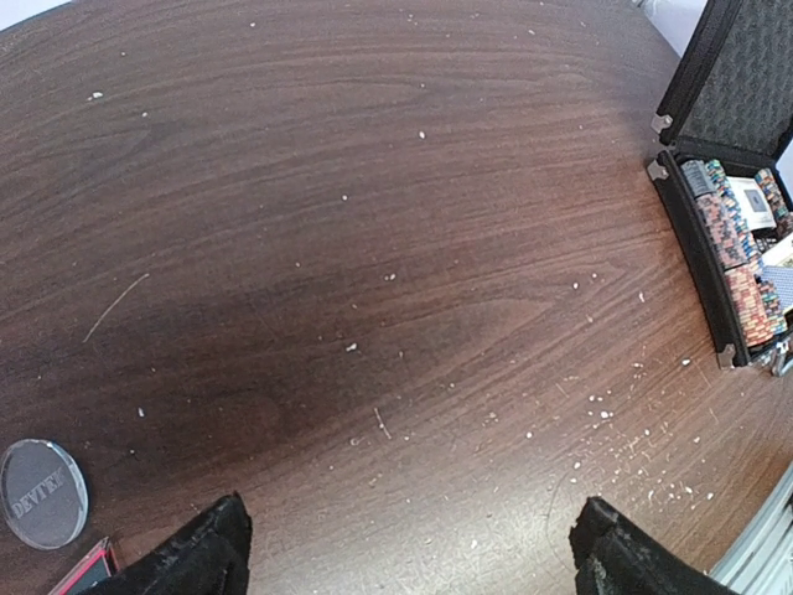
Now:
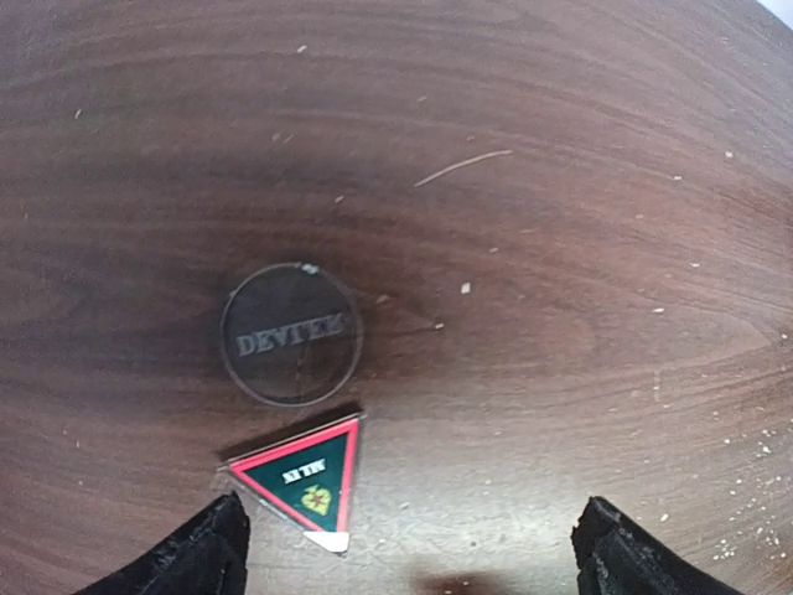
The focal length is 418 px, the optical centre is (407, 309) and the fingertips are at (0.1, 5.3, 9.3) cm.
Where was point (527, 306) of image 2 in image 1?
[197, 407]
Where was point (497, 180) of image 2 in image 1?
[142, 305]
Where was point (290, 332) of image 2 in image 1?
[38, 492]
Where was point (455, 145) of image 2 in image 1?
[105, 291]
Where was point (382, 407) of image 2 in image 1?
[119, 529]
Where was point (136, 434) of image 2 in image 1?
out of view
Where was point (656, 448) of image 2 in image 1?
[413, 484]
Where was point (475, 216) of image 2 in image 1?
[131, 347]
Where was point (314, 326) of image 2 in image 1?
[49, 482]
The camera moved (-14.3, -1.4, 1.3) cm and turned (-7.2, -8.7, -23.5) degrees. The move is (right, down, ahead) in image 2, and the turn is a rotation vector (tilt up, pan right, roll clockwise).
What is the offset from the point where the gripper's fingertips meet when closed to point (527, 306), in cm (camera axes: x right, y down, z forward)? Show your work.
Same point in image 1: (197, 407)
Lens distortion: too large to triangulate
Depth ≈ 19.8 cm
Right of the camera ≈ 5.9 cm
Down from the camera ≈ -0.1 cm
Offset = (right, down, depth) - fingertips = (5.9, -0.1, 19.8) - (0.1, 5.3, 9.3) = (5.8, -5.4, 10.5) cm
Between the fingers? no
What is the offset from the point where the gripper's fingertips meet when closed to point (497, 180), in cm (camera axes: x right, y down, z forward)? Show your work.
Same point in image 1: (142, 305)
Lens distortion: too large to triangulate
Depth ≈ 20.0 cm
Right of the camera ≈ 4.5 cm
Down from the camera ≈ -6.5 cm
Offset = (right, down, depth) - fingertips = (4.5, -6.5, 20.0) - (0.1, 5.3, 9.3) = (4.4, -11.8, 10.7) cm
Between the fingers? no
